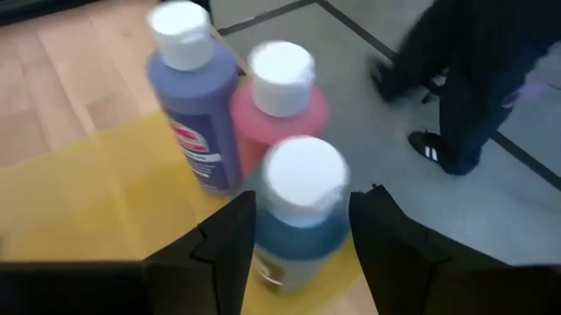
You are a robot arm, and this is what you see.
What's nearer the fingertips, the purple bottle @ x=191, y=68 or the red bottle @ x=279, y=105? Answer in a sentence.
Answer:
That would be the red bottle.
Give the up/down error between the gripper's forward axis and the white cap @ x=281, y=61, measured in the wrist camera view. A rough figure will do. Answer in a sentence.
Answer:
I'd say 5 centimeters up.
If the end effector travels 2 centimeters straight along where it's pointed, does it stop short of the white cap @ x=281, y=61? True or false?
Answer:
True
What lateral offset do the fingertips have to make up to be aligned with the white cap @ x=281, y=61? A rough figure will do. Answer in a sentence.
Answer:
It's 1 centimeter left.
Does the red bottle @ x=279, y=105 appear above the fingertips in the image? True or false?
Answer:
True.
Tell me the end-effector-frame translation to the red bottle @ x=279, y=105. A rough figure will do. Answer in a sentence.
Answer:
Move 1 centimeter left, 3 centimeters up and 3 centimeters forward.
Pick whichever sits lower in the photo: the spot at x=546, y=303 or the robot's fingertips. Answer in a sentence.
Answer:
In the photo, the spot at x=546, y=303 appears lower than the robot's fingertips.
